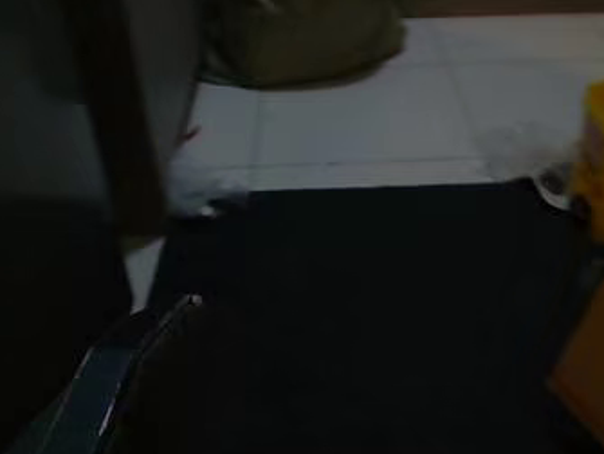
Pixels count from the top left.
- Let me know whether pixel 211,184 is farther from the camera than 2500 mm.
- No.
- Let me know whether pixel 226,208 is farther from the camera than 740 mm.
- Yes.
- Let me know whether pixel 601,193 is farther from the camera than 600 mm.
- Yes.
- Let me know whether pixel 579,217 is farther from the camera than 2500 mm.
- No.
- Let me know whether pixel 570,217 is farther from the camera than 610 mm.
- Yes.
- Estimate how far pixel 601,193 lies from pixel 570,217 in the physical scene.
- Roughly 117 mm in a straight line.
